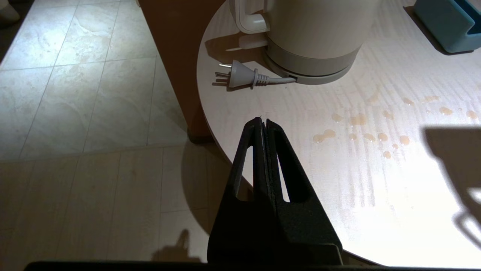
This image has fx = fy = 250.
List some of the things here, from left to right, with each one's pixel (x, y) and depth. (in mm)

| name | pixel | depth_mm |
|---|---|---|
| white power plug | [239, 75] | 330 |
| kettle base | [301, 79] | 347 |
| beige electric kettle | [311, 42] | 294 |
| teal plastic container | [456, 24] | 351 |

